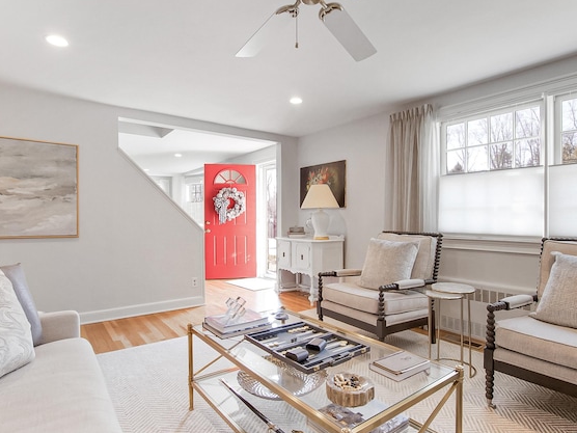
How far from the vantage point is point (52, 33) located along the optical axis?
2321 millimetres

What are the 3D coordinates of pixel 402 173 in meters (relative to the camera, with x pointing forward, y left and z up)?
(3.69, -1.22, 0.46)

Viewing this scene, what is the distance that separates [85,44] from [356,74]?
6.82 ft

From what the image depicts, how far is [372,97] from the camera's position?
355 centimetres

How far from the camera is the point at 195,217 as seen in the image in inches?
365

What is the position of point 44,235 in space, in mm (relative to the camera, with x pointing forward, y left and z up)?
(3481, 2426, -186)

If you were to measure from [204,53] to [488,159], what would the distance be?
2671mm

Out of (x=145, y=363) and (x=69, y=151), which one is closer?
(x=145, y=363)

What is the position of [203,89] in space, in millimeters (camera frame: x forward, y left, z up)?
(3338, 811, 1216)

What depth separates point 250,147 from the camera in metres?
6.37

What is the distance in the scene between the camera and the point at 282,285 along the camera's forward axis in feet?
17.1

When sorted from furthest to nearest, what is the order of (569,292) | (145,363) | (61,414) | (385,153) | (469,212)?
(385,153) → (469,212) → (145,363) → (569,292) → (61,414)

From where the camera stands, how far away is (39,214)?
3.46 meters

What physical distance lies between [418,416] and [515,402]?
643 millimetres

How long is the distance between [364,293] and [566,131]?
209cm

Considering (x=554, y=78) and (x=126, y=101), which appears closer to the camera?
(x=554, y=78)

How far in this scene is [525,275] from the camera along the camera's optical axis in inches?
112

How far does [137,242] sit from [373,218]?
2.79 metres

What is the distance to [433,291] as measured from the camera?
2.60m

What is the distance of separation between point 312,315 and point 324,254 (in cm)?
87

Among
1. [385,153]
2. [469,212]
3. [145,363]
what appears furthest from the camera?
[385,153]

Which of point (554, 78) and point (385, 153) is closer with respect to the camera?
point (554, 78)

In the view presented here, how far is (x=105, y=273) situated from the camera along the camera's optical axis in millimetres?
3795
